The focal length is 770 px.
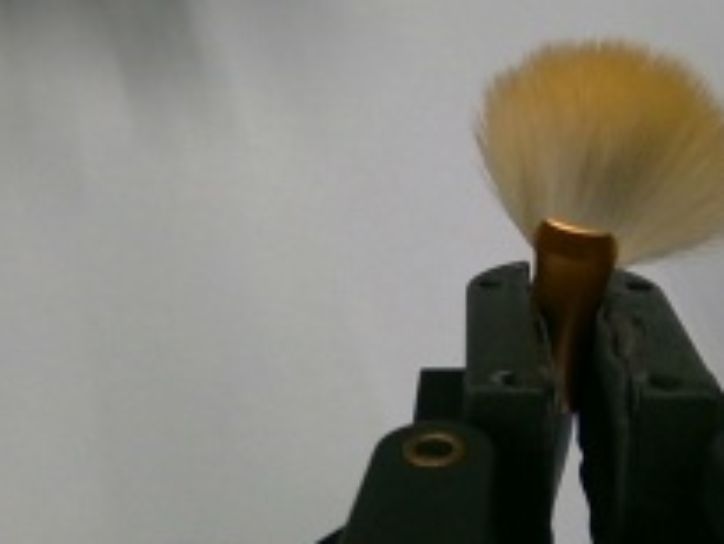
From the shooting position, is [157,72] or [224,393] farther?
[157,72]

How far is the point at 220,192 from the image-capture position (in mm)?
348

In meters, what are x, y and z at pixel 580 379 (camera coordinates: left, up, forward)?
(-0.028, -0.014, 0.096)

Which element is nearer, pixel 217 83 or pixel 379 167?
pixel 379 167

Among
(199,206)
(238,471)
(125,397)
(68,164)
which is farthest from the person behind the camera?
(68,164)

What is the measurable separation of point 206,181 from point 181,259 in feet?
0.124

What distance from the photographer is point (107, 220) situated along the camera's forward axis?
1.176ft

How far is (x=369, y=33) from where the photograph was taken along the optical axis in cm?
36.1

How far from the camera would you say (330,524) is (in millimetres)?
273

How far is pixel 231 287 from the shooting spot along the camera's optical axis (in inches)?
12.82

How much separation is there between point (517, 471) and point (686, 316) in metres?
0.213

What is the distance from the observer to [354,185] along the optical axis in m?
0.328

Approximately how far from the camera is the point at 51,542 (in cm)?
30.4

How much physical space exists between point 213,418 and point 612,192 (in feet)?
0.788

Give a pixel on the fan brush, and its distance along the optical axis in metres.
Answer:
(616, 153), 0.089 metres

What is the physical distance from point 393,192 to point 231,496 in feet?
0.438

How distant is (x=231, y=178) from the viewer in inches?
13.73

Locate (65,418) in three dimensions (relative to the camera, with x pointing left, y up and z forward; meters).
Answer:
(0.115, -0.058, 0.324)
